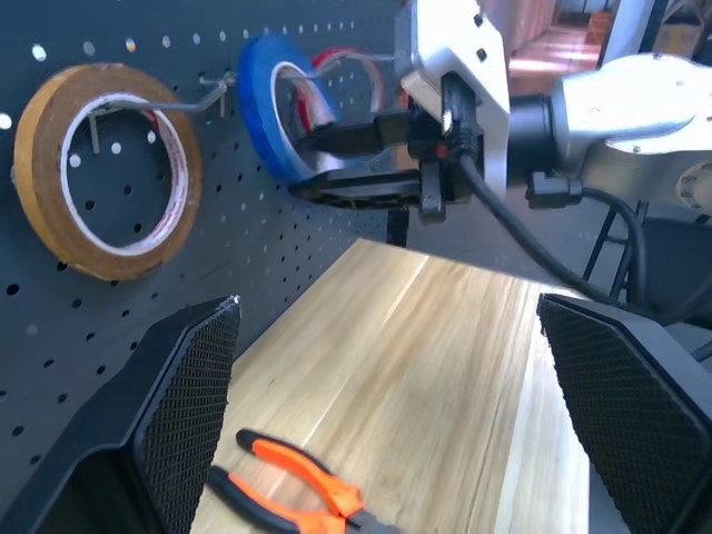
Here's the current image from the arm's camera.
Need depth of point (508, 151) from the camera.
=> 232 mm
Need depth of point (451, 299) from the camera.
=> 479 mm
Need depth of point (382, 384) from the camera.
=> 372 mm
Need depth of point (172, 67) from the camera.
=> 250 mm
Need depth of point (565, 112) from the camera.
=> 225 mm
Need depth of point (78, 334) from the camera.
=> 235 mm
